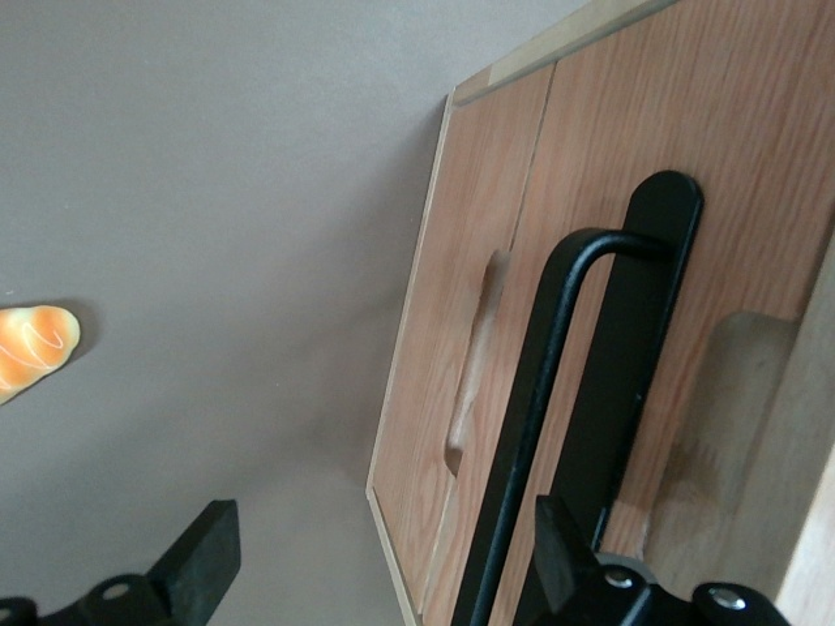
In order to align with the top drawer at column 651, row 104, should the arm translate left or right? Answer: Right.
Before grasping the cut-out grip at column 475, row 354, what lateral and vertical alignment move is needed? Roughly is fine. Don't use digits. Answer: Forty millimetres to the right and nineteen millimetres up.
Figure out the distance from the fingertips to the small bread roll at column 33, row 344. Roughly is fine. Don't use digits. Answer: Two hundred seventy-three millimetres.
